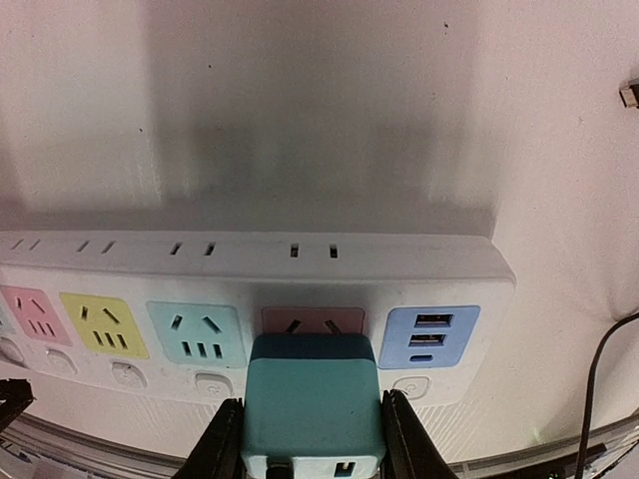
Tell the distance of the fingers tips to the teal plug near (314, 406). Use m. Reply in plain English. Distance from the claw tips to the teal plug near (314, 406) is estimated at 0.009m.
